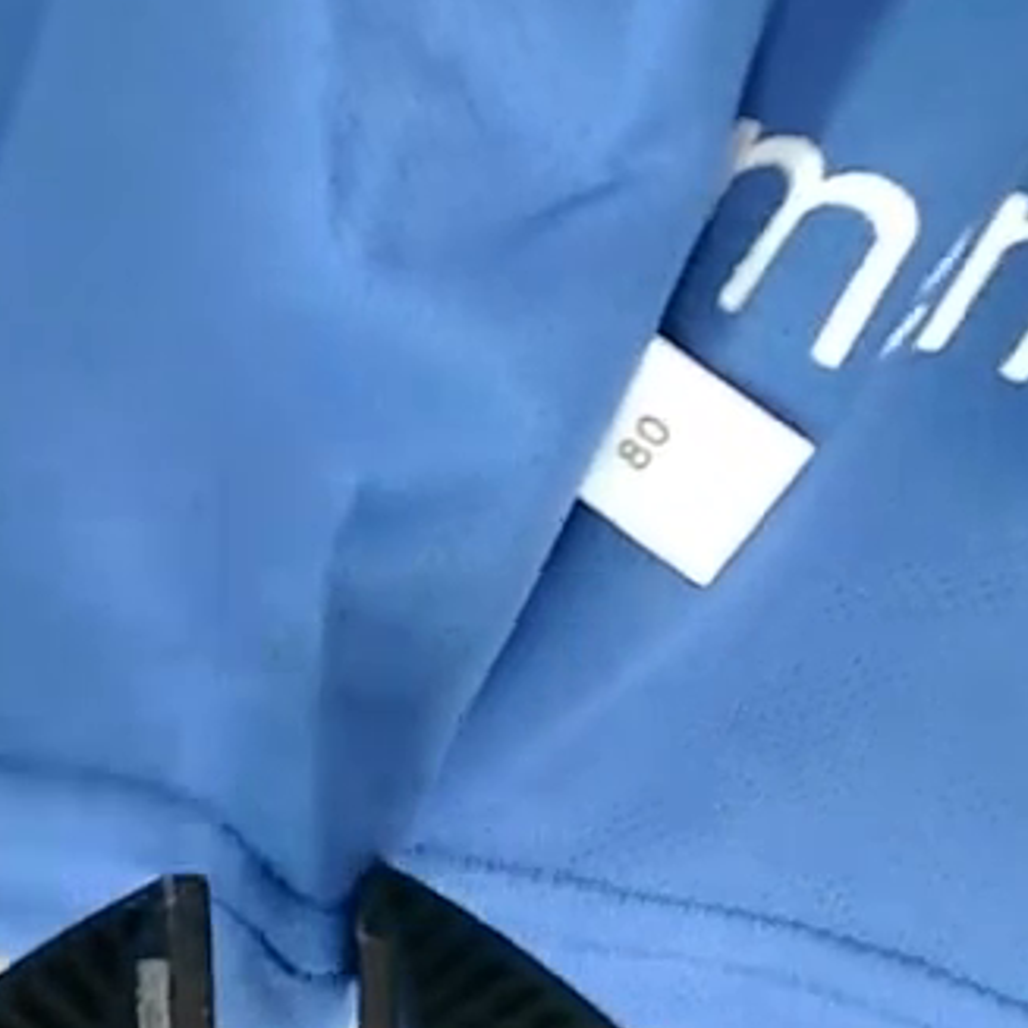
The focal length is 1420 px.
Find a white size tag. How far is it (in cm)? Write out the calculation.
Location: (696, 460)
Endpoints: (633, 536), (737, 391)
Apparent size = √((737 − 633)² + (536 − 391)²) = 178 px
Real size ≈ 1.5 cm
Distance = focal length × real size ÷ apparent size = 1420 × 1.5 ÷ 178 = 12.0 cm
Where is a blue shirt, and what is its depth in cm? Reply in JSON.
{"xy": [249, 394], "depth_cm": 12.5}
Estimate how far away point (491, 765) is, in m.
0.140
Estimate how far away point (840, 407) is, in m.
0.128
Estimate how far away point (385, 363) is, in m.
0.122
